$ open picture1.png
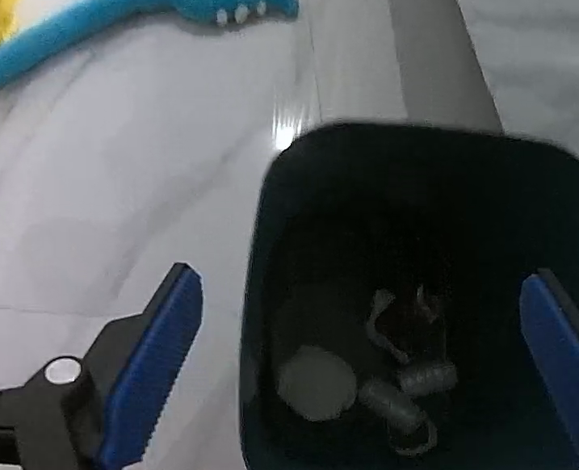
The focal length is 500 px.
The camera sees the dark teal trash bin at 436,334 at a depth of 18.6 inches.
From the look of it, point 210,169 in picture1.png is 22.3 inches from the camera.
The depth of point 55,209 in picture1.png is 20.9 inches.
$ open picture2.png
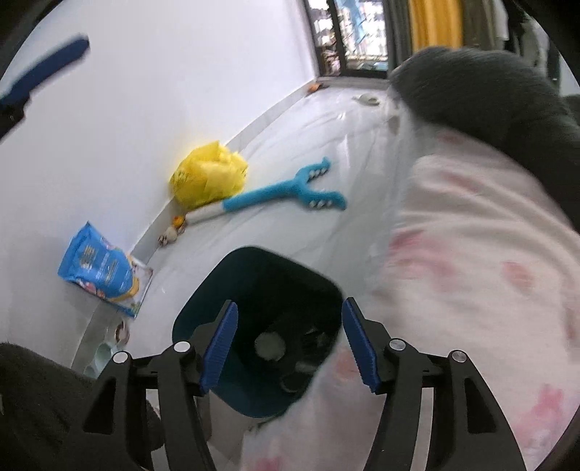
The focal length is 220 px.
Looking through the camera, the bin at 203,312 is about 13.9 inches away.
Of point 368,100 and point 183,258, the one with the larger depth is point 368,100.
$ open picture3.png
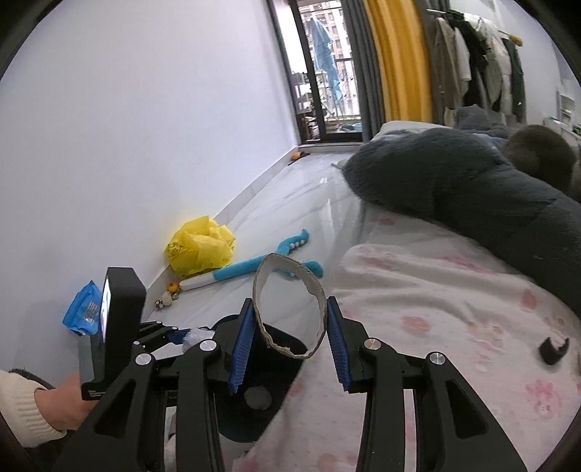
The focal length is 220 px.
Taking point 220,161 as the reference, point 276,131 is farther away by 20.8 inches.
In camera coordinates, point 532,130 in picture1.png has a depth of 13.9 inches.
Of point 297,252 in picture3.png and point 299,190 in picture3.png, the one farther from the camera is point 299,190 in picture3.png.
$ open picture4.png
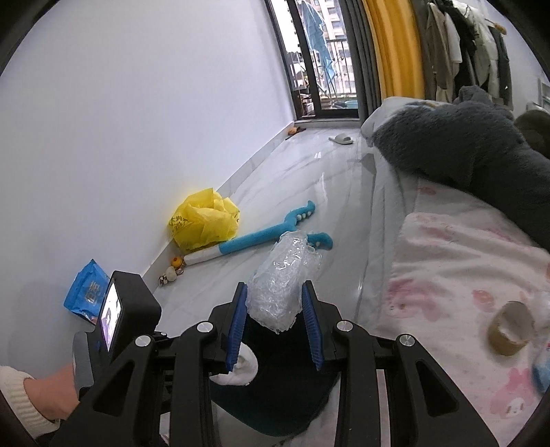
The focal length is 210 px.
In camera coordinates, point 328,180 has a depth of 45.2 inches.
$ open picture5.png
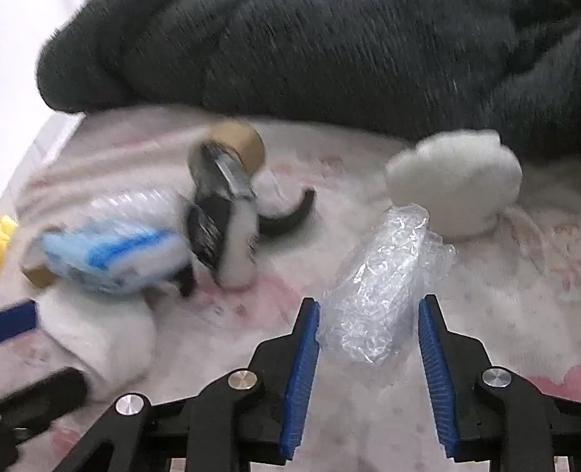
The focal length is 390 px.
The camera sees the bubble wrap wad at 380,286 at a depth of 4.6 inches.
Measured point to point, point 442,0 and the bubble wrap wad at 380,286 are 7.9 inches apart.
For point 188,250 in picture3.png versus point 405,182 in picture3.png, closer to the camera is point 405,182 in picture3.png.
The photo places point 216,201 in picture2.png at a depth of 33.7 inches.
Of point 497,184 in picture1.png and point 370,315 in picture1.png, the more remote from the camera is point 370,315 in picture1.png.
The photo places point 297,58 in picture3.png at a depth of 66.7 inches.
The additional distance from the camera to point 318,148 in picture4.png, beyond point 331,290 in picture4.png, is 34.1 inches.
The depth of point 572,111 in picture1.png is 11.7 inches.
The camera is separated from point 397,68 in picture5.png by 8.5 inches.
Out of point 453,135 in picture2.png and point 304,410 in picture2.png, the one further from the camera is point 453,135 in picture2.png.
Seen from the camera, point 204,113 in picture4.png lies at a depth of 38.4 inches.
